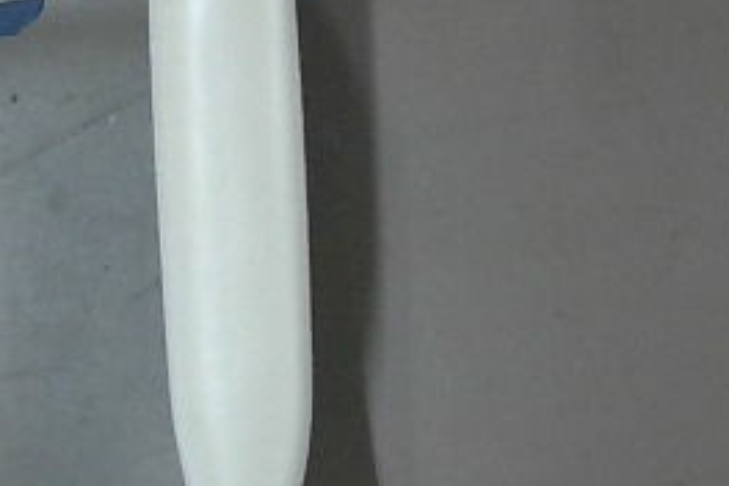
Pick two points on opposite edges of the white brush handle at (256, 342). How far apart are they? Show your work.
Real size ~ 3.7 cm
Opposite edges: (170, 348), (308, 340)
Size in the image = sqrt((308 - 170)**2 + (348 - 340)**2) = 138 px
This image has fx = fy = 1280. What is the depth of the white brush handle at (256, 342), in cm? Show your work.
Distance = focal length * real size / size in the image = 1280 * 3.7 / 138 = 34.3 cm
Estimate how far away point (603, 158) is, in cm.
38.1
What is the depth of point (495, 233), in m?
0.384
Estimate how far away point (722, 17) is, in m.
0.376
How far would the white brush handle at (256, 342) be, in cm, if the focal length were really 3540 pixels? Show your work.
Distance = focal length * real size / size in the image = 3540 * 3.7 / 138 = 94.9 cm
